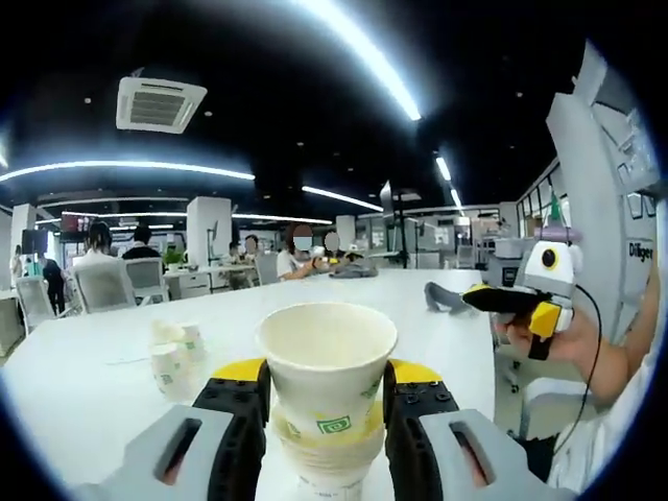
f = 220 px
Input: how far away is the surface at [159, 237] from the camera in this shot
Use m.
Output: Roughly 4.45 m
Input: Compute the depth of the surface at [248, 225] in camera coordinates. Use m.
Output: Roughly 5.16 m
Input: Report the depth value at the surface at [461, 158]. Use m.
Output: Roughly 3.36 m
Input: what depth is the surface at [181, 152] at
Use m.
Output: Roughly 2.50 m
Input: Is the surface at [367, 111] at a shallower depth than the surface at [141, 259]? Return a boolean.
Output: False
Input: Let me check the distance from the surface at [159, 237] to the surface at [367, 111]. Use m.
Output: Roughly 5.54 m
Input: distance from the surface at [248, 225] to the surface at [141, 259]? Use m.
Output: Roughly 3.87 m
